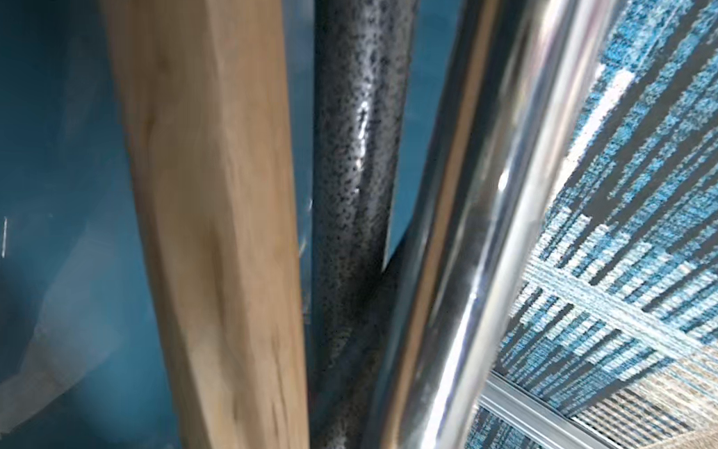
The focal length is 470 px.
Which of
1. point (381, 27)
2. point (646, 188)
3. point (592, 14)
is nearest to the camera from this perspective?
point (592, 14)

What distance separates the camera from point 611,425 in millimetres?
562

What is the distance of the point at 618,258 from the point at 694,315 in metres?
0.07

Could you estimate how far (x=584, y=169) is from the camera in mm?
363

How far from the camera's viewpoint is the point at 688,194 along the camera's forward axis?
1.106 feet

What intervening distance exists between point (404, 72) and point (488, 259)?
0.141ft

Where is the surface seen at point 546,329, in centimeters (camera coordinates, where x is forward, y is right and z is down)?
(51.2, 18.4, 10.3)

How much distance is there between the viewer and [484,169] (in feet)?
0.27

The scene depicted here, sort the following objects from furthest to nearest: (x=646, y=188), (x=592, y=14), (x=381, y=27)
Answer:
1. (x=646, y=188)
2. (x=381, y=27)
3. (x=592, y=14)

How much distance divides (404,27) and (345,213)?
0.04 meters

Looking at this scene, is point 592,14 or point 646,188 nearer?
point 592,14

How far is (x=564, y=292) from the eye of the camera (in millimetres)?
461

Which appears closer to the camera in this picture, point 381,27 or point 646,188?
point 381,27

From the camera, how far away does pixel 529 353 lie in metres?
0.56

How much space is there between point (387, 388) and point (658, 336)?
1.359ft

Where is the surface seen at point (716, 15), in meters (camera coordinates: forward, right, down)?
(0.269, 0.162, -0.088)

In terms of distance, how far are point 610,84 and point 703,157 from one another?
6.5 centimetres

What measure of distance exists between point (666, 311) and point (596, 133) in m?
0.16

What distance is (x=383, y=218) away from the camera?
11.7 cm

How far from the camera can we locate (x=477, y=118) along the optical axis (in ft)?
0.27

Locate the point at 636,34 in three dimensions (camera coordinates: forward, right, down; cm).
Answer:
(29.1, 13.9, -9.0)

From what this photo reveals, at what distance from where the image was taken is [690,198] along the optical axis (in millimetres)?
338
